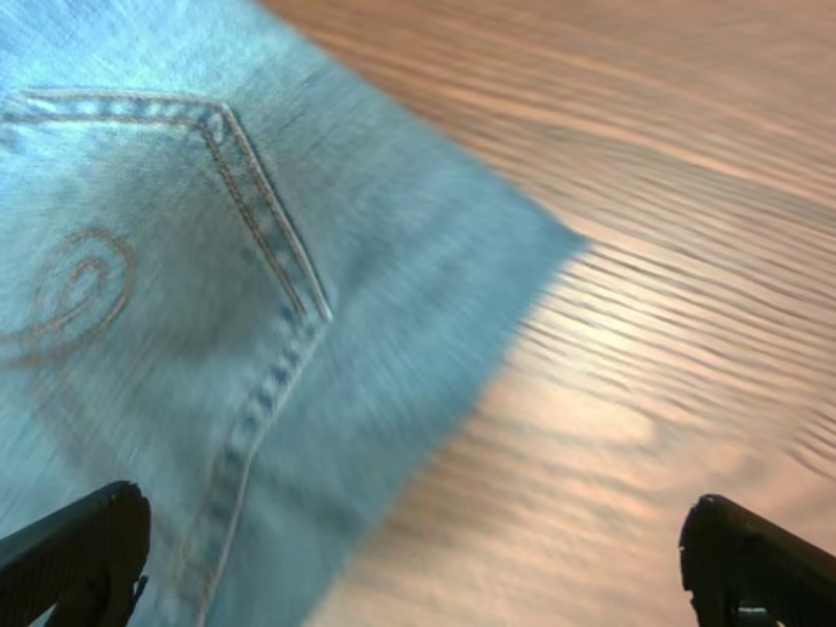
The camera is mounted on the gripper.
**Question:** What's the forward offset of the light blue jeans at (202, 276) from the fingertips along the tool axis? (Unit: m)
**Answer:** Close to 0.059 m.

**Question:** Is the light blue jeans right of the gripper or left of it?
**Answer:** From what I can see, left.

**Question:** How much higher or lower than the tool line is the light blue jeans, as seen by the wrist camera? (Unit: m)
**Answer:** Should be 0.019 m up.

